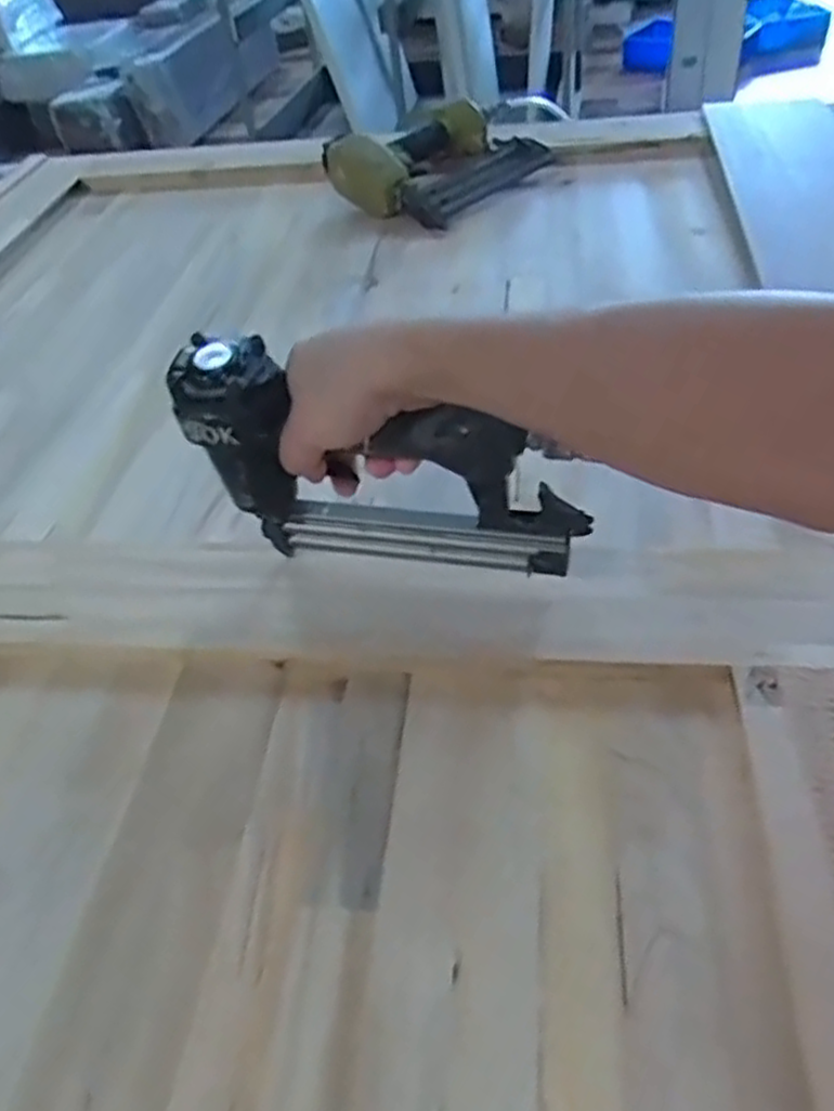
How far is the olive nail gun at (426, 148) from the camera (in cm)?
106.7
